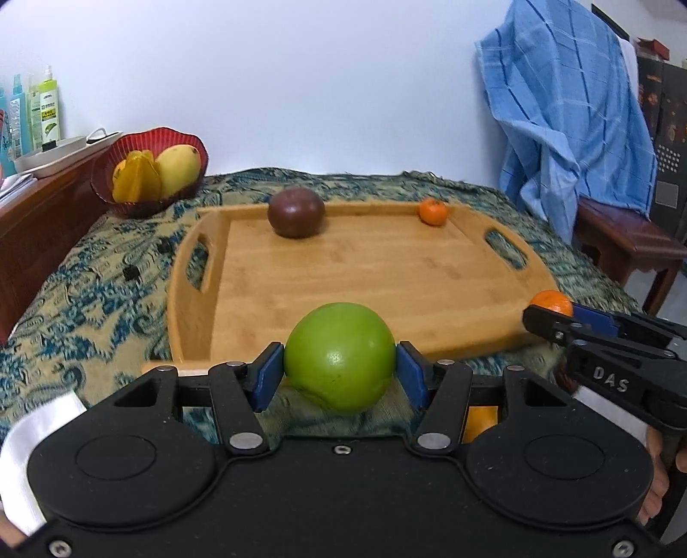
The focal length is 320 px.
How is the mango positioned relative to the camera? Give its x, y, z in mm, where the axes are x right, y down, z forward.
(-247, -158, 432)
so where's the starfruit relative to the camera? x, y, z please, in mm, axes x right, y down, z forward.
(-296, -135, 379)
quick one: x, y, z of the green apple from the camera in mm? axes x right, y down, z forward.
(-1, 35, 127)
